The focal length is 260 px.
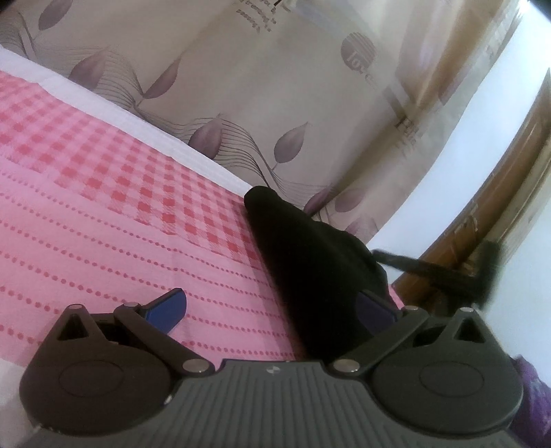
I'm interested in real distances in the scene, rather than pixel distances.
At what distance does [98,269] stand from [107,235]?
0.107 feet

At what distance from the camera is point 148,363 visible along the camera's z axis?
0.05 meters

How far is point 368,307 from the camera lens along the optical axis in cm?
11.7

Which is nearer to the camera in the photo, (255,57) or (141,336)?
(141,336)

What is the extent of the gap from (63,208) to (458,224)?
1.22m

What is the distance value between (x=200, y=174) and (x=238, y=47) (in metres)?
0.21

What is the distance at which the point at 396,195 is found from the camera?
62.8 cm

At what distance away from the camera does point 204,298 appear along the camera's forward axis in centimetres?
18.1

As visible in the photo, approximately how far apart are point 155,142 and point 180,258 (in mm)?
208

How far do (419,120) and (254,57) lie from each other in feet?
1.18

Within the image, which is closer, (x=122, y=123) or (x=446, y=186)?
(x=122, y=123)

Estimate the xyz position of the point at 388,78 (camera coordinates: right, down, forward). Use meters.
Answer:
(0.240, -0.305, 0.420)

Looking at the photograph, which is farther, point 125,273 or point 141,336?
point 125,273

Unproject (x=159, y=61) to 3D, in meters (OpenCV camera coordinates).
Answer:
(-0.167, -0.251, 0.302)

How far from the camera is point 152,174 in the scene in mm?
255

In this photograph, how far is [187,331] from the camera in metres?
0.15

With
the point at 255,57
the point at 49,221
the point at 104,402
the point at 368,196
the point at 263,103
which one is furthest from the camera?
the point at 368,196

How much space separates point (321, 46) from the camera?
35.6cm

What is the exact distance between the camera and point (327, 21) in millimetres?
326

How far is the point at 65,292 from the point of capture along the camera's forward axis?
100 mm

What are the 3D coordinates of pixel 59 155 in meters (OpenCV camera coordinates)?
(-0.181, -0.061, 0.158)

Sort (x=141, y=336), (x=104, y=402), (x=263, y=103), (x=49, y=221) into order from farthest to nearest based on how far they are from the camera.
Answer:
(x=263, y=103)
(x=49, y=221)
(x=141, y=336)
(x=104, y=402)

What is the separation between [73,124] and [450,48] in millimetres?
717
